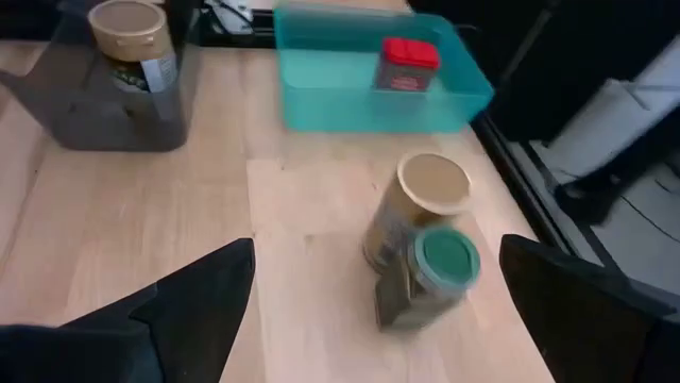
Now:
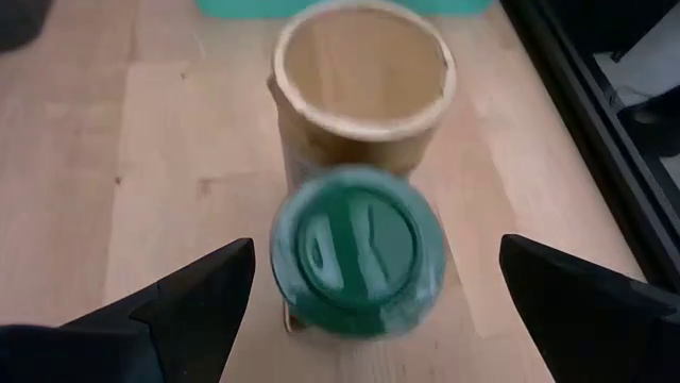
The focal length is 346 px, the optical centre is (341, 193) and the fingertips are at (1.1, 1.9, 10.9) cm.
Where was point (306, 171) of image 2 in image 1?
[403, 229]
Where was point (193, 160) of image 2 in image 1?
[298, 223]
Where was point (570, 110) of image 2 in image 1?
[516, 191]
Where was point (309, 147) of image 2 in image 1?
[413, 217]
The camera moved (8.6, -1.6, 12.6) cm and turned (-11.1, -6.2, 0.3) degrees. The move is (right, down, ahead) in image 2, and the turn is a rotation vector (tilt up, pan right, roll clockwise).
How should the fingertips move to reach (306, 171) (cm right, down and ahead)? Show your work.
Same point in image 1: (403, 229)
Lens distortion: small
Corrected for the turn = (403, 229) rotated by (11.1, 6.2, -0.3) degrees = (443, 161)
Shift in x = 443 − 306 = 137 px
Pixels from centre = 443 − 341 = 102 px
Depth = (focal length × move right − pixels from centre × move ahead) / shift = (346 × 8.6 − 102 × 12.6) / 137 = (2975.6 − 1285.2) / 137 = 1690.4 / 137 = 12.3 cm
Right of the camera = (x − centre x) × depth / focal length = (306 − 341) × 12.3 / 346 = -1.2 cm
Down from the camera = (y − centre y) × depth / focal length = (171 − 193) × 12.3 / 346 = -0.8 cm
Offset = (right, down, depth) − fingertips = (-1.2, -0.8, 12.3) − (1.1, 1.9, 10.9) = (-2.3, -2.7, 1.4) cm
Between the fingers? no
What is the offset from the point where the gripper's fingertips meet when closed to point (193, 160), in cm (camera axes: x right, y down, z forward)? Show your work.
Same point in image 1: (298, 223)
Lens distortion: small
Corrected for the turn = (298, 223) rotated by (11.1, 6.2, -0.3) degrees = (336, 156)
Shift in x = 336 − 193 = 143 px
Pixels from centre = 336 − 341 = -5 px
Depth = (focal length × move right − pixels from centre × move ahead) / shift = (346 × 8.6 − (-5) × 12.6) / 143 = (2975.6 − (-63)) / 143 = 3038.6 / 143 = 21.2 cm
Right of the camera = (x − centre x) × depth / focal length = (193 − 341) × 21.2 / 346 = -9.1 cm
Down from the camera = (y − centre y) × depth / focal length = (160 − 193) × 21.2 / 346 = -2.0 cm
Offset = (right, down, depth) − fingertips = (-9.1, -2.0, 21.2) − (1.1, 1.9, 10.9) = (-10.2, -3.9, 10.3) cm
Between the fingers? no
